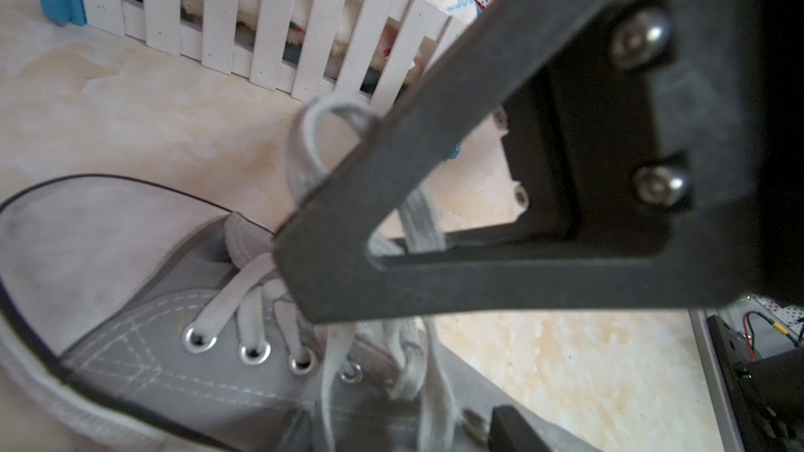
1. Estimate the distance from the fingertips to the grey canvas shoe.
roughly 0.080 m
